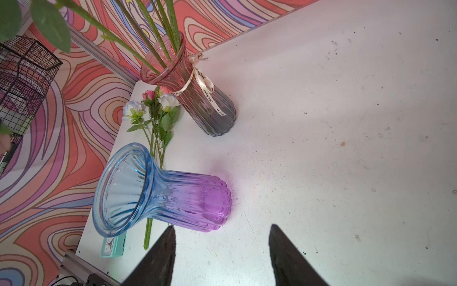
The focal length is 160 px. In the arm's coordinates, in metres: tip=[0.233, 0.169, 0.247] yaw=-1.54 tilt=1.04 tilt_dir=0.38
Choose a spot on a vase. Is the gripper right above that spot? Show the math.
Vase: at (188, 200)
Going straight down, the gripper lands at: (285, 231)
Gap right in the image ≈ -0.110 m
Gap up in the image ≈ 0.041 m
Image right, in the arm's axes = (cos(yaw), sin(yaw)) = (cos(-1.54), sin(-1.54)) = (0.031, -1.000)
Image up, in the arm's axes = (-sin(yaw), cos(yaw)) = (1.000, 0.031)
Move = gap right × image right + gap up × image up = -0.110 × (0.031, -1.000) + 0.041 × (1.000, 0.031) = (0.038, 0.111) m
Goal = tip + move = (0.233, 0.169) + (0.038, 0.111) = (0.271, 0.280) m
Distance to move = √(0.038² + 0.111²) = 0.117 m
Lined up (within 0.02 m)? 0.117 ≥ 0.02, so no
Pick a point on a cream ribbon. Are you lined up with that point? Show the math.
Cream ribbon: at (203, 81)
Going straight down, the gripper lands at: (285, 231)
Gap right in the image ≈ -0.074 m
Gap up in the image ≈ 0.227 m
Image right, in the arm's axes = (cos(yaw), sin(yaw)) = (cos(-1.54), sin(-1.54)) = (0.031, -1.000)
Image up, in the arm's axes = (-sin(yaw), cos(yaw)) = (1.000, 0.031)
Move = gap right × image right + gap up × image up = -0.074 × (0.031, -1.000) + 0.227 × (1.000, 0.031) = (0.225, 0.081) m
Goal = tip + move = (0.233, 0.169) + (0.225, 0.081) = (0.458, 0.250) m
Distance to move = √(0.225² + 0.081²) = 0.239 m
Lined up (within 0.02 m)? 0.239 ≥ 0.02, so no
